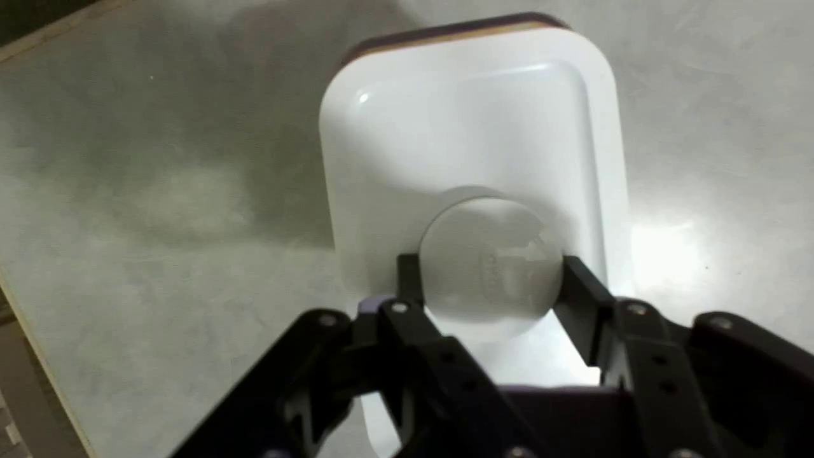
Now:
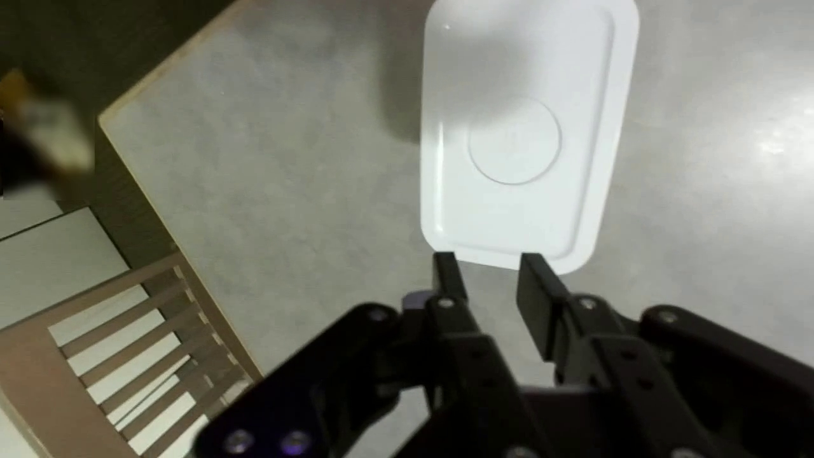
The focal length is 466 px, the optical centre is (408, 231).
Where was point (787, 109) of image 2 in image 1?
out of view
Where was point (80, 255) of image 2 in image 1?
out of view
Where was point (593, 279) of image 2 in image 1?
hidden
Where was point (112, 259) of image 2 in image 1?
out of view
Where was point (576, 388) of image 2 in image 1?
on the gripper
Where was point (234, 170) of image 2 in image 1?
[148, 201]
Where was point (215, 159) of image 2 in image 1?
[117, 183]
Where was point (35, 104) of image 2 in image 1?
out of view
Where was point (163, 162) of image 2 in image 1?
[19, 181]
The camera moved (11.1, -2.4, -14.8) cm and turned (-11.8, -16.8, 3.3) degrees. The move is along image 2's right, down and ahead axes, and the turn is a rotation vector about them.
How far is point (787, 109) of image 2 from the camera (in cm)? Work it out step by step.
Match in image 1: out of view, so can't triangulate
Depth by eye ≈ 34.7 cm
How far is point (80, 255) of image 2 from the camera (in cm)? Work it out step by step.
Match in image 1: out of view, so can't triangulate
Depth by eye ≈ 194.9 cm
